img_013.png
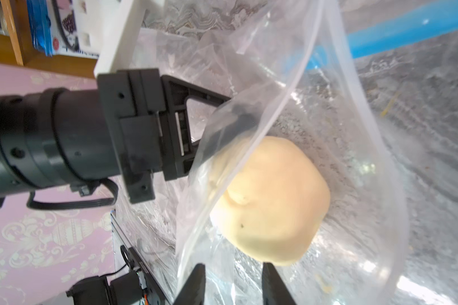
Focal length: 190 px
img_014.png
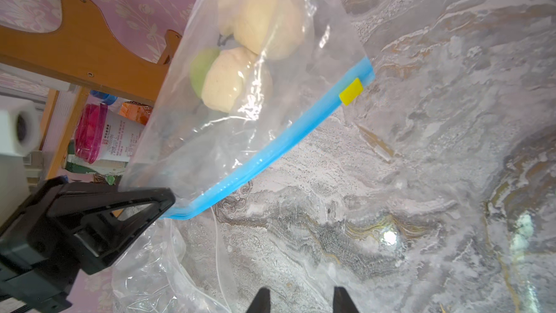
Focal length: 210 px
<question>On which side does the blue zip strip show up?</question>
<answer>Left</answer>
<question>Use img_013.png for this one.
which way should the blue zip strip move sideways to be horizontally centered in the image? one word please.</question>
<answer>Left</answer>
